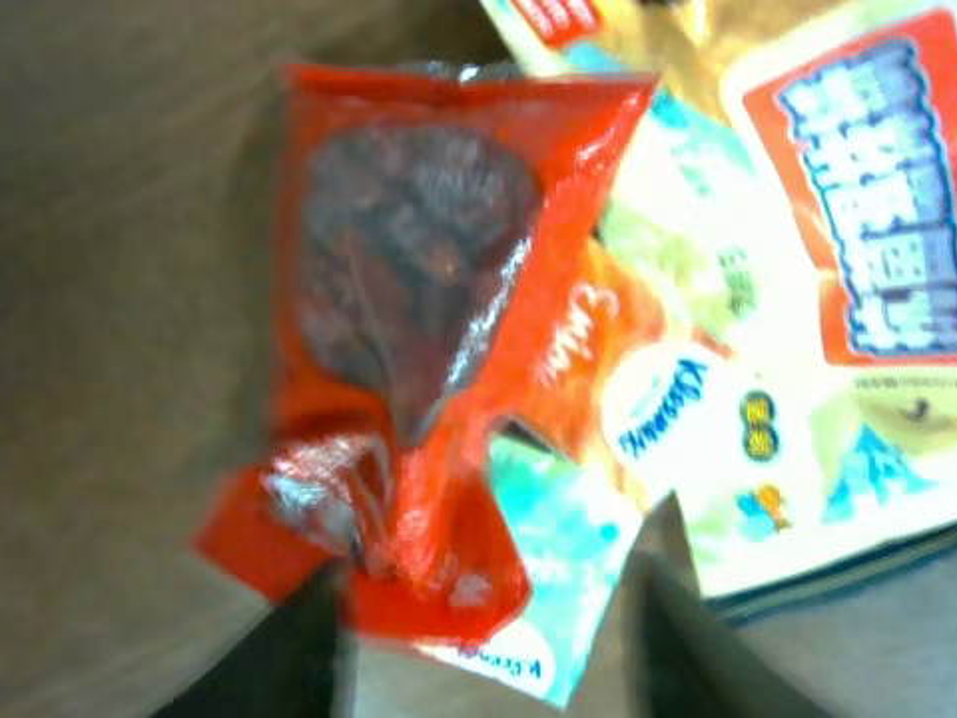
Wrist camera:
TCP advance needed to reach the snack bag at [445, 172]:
0.066 metres
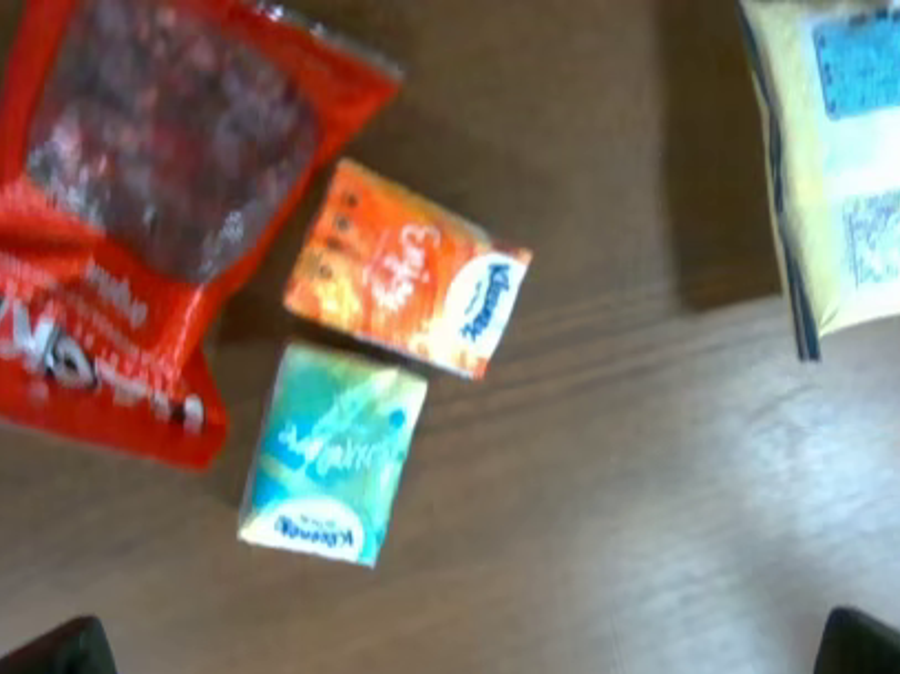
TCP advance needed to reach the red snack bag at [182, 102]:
0.160 metres
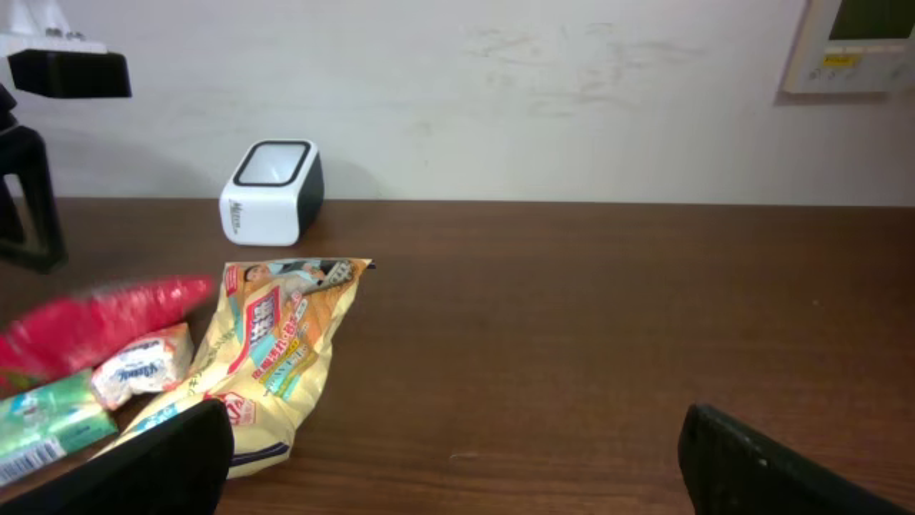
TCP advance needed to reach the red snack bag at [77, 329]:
0.207 metres
